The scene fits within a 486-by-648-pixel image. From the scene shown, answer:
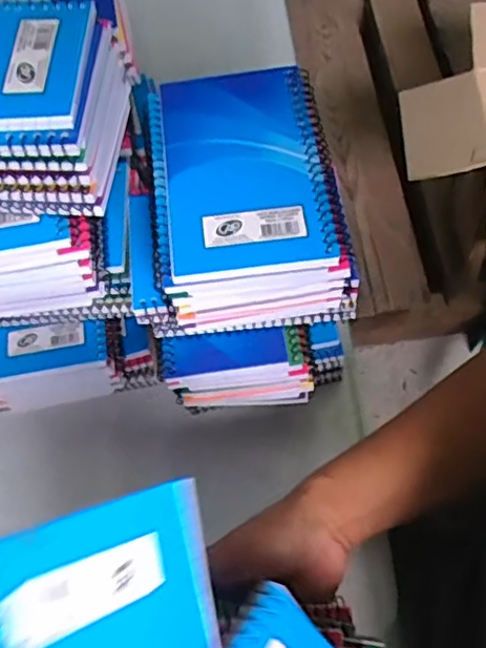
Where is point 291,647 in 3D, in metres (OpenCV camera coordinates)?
(0.021, 0.136, 0.262)

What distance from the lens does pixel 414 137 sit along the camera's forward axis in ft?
3.982

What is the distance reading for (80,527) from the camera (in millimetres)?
210

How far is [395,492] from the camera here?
0.346 metres

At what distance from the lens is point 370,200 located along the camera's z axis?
4.333ft

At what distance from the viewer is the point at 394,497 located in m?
0.346

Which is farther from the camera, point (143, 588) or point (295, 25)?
point (295, 25)

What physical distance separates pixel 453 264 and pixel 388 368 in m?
0.318

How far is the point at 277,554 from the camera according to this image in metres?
0.336

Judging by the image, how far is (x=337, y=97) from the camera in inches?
57.43

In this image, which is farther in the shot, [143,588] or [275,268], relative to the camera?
[275,268]

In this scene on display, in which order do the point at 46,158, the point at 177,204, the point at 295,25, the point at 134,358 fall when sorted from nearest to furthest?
the point at 46,158
the point at 177,204
the point at 134,358
the point at 295,25

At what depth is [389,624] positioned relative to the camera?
1.371 ft

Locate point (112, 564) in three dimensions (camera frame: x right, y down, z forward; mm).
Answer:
(-44, 81, 214)

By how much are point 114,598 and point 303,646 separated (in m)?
0.097

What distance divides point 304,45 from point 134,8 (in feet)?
2.308

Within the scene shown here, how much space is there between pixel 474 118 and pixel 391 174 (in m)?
0.219

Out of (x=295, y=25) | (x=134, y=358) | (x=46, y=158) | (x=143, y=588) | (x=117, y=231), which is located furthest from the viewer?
(x=295, y=25)

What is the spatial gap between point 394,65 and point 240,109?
1331mm

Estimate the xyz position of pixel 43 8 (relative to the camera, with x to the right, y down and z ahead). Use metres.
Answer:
(-0.098, -0.156, 0.316)

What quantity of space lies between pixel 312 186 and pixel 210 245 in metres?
0.062

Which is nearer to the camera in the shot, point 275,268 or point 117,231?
point 275,268

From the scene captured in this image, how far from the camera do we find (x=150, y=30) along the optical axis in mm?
932
